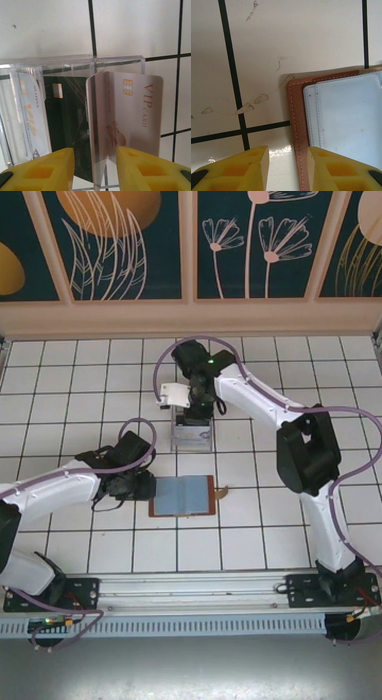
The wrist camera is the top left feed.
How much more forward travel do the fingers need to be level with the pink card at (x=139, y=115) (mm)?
24 millimeters
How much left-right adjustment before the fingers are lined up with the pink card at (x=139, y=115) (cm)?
right 3.1 centimeters
